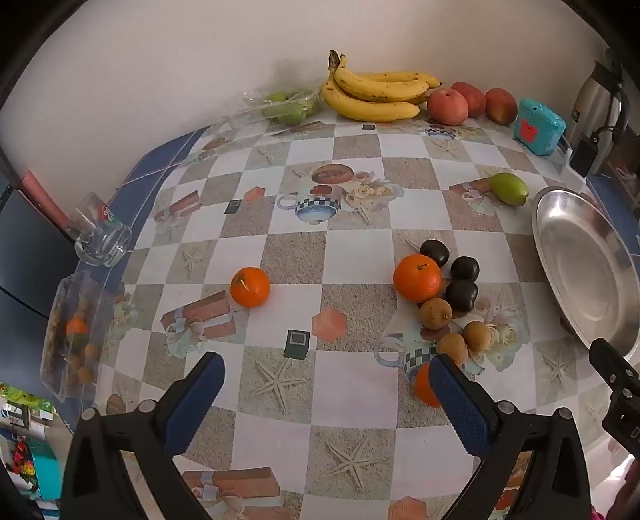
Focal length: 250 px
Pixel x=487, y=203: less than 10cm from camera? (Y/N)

N

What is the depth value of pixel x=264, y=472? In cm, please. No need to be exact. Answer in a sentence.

The z-distance from the camera to pixel x=264, y=472 is 15cm.

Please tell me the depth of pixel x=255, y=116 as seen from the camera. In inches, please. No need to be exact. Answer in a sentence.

Pixel x=255, y=116 appears at a camera distance of 14in.

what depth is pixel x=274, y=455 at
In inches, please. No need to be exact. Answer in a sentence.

The range from the camera to pixel x=274, y=455 is 6in.

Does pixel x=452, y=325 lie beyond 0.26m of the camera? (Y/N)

N

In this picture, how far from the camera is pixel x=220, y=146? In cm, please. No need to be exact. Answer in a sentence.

Looking through the camera, pixel x=220, y=146 is about 39cm away.

